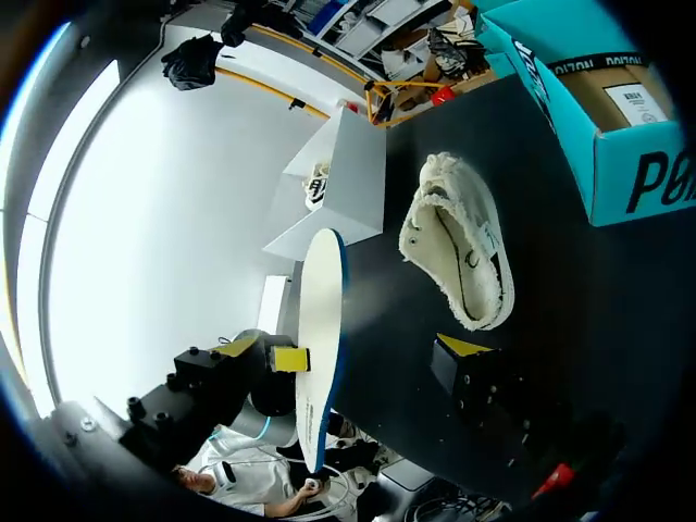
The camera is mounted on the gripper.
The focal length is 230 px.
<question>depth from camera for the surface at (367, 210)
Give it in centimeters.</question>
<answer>43.2 centimetres</answer>
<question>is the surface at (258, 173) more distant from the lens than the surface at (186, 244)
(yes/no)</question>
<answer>yes</answer>
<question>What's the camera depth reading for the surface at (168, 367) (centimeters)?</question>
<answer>100.5 centimetres</answer>
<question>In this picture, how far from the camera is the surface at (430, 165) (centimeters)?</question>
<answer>28.0 centimetres</answer>
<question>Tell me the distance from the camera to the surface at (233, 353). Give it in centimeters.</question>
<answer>8.5 centimetres</answer>
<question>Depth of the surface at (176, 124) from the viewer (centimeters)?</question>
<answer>106.0 centimetres</answer>
